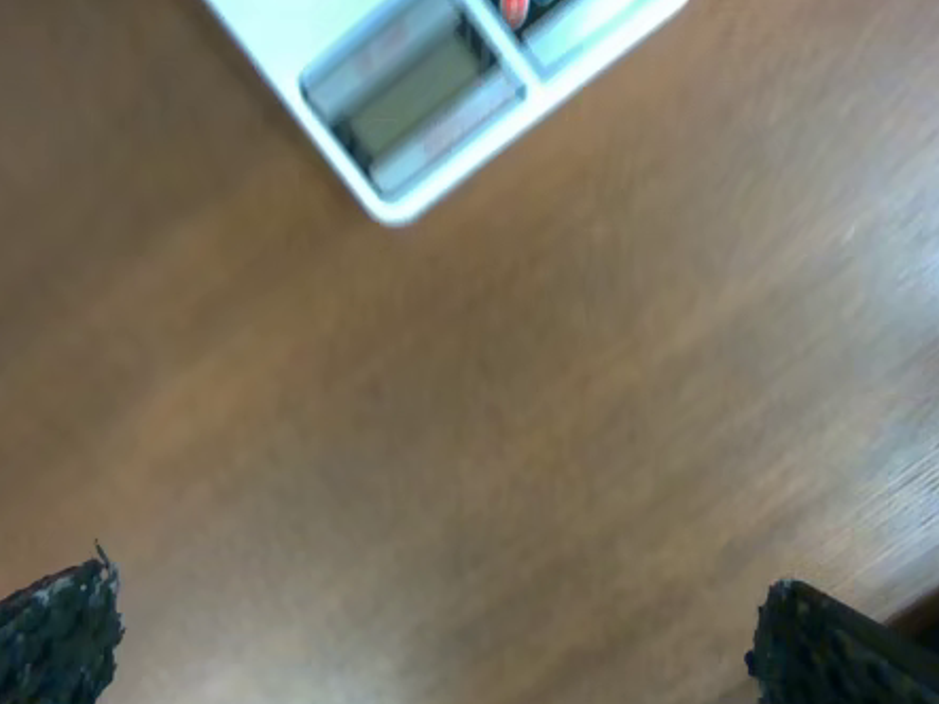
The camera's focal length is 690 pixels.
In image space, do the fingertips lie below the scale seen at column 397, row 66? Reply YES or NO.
YES
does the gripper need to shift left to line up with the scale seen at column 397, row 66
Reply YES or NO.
YES
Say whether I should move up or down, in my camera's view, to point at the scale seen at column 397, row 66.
up
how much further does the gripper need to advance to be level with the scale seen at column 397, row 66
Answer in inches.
8.2
